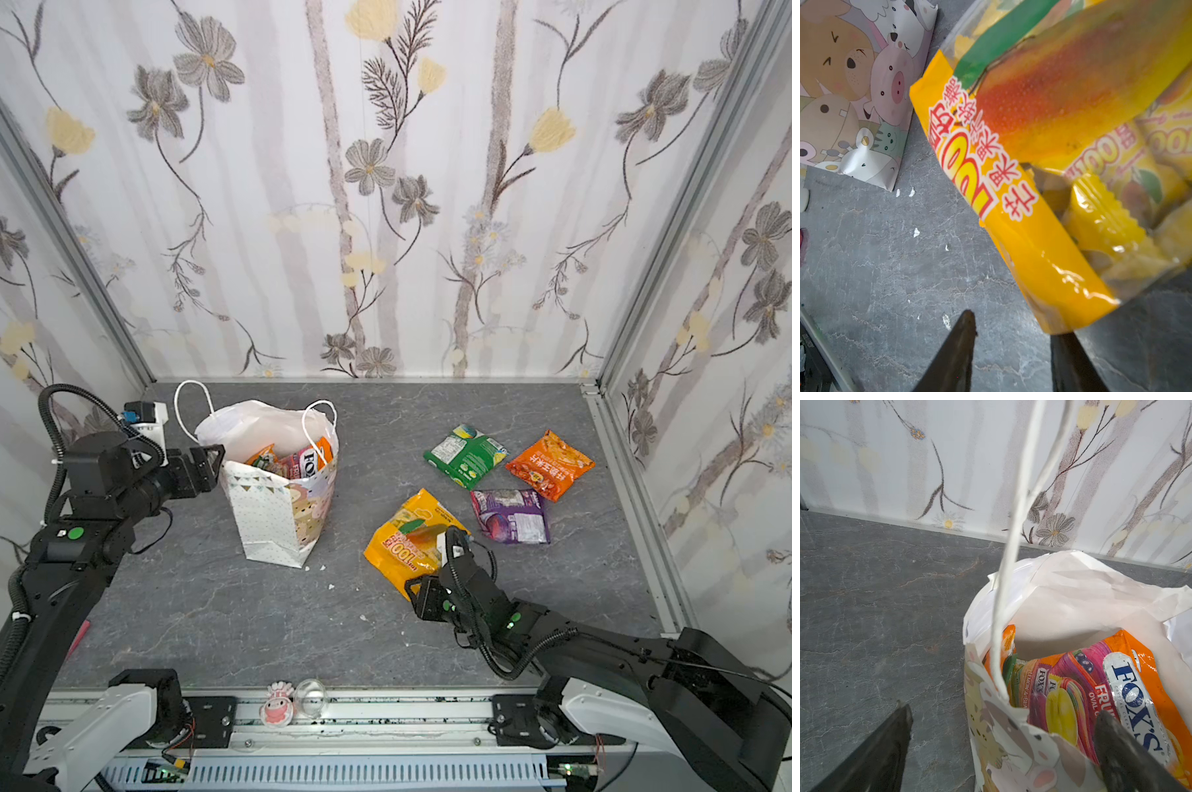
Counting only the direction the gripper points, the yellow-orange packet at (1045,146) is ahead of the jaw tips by 0.7 in.
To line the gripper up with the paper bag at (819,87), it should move 5.6 in to the left and 3.0 in up.
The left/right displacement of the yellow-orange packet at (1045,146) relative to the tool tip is 0.5 in to the right.
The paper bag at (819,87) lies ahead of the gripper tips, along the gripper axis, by 4.9 in.
